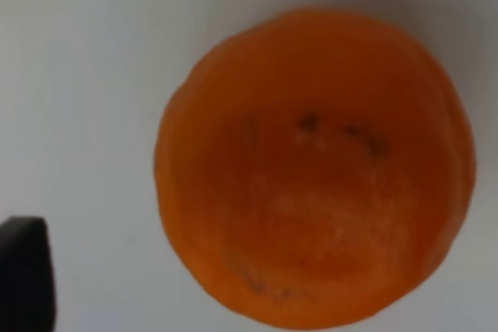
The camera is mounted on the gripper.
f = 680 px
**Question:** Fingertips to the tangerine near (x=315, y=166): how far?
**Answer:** 2.9 centimetres.

